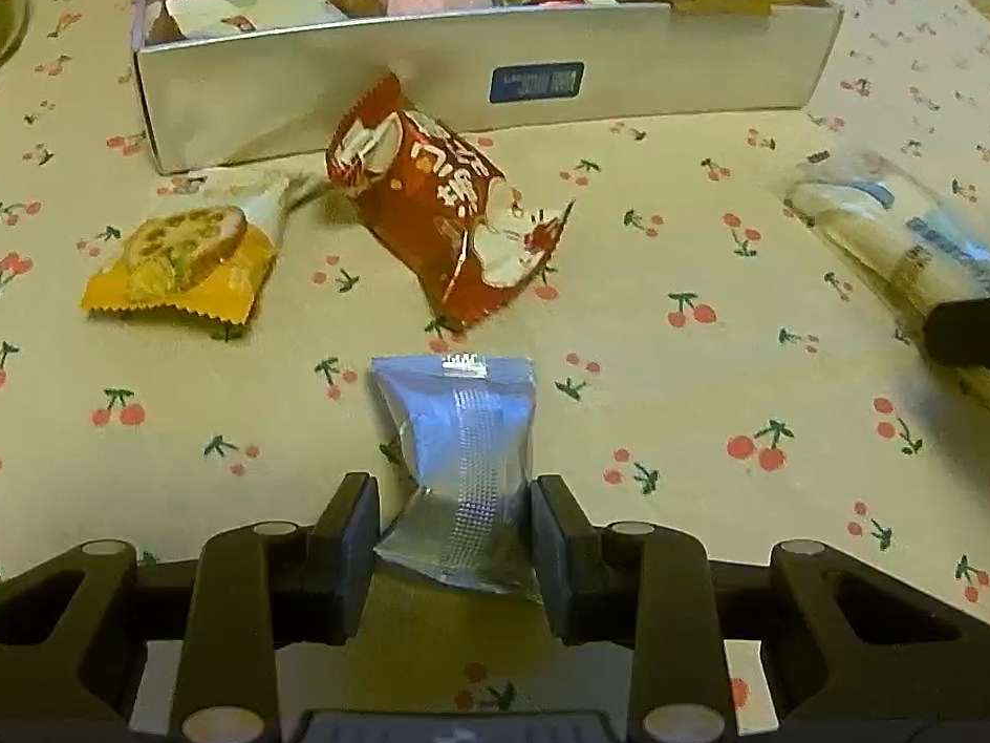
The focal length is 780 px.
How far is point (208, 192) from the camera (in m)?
0.22
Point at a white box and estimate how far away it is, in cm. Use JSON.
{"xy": [710, 76], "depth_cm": 26.6}
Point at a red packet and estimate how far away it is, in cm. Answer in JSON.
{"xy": [444, 212], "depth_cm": 20.3}
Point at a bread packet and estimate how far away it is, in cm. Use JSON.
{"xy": [892, 238], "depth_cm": 21.7}
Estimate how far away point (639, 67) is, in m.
0.26
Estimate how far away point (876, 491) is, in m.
0.17
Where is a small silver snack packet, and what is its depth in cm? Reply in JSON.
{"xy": [460, 443], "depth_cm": 15.8}
